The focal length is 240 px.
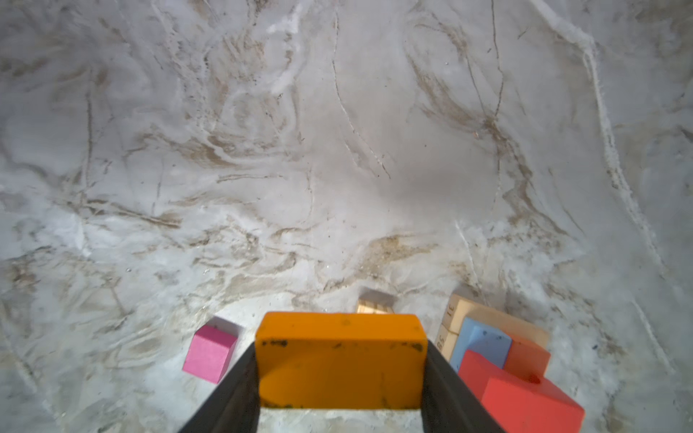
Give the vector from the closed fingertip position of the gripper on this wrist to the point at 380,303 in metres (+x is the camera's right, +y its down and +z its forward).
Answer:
(0.034, 0.018, 0.107)

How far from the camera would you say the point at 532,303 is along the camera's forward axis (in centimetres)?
20.2

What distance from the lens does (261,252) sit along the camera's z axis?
0.201 metres

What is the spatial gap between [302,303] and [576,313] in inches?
8.97

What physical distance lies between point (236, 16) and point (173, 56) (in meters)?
0.060

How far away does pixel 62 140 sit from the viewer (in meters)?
0.200

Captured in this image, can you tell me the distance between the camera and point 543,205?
200 millimetres

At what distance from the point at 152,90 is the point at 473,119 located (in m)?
0.264

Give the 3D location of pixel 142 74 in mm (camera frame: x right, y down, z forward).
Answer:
(-163, -108, 199)

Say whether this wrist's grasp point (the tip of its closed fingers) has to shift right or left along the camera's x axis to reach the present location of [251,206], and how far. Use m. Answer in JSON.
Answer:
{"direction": "left", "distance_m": 0.073}

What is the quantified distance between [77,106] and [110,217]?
0.089 meters

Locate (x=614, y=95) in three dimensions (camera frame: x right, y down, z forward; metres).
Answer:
(0.224, -0.092, 0.199)

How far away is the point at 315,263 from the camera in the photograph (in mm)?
201

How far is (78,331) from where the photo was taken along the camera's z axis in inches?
7.97

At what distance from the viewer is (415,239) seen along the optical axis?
201 millimetres

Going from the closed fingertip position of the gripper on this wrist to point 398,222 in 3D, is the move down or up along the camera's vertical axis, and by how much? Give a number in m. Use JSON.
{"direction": "up", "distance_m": 0.045}

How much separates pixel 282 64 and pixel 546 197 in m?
0.240

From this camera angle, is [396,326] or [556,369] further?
[556,369]

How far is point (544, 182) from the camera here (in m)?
0.200

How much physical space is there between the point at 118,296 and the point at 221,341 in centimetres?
9.7

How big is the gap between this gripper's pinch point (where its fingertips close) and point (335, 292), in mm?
108

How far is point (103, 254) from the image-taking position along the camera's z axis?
0.201 m

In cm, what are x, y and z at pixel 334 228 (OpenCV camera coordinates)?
(-0.6, 1.1, 20.1)

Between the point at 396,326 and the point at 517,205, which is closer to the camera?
the point at 396,326
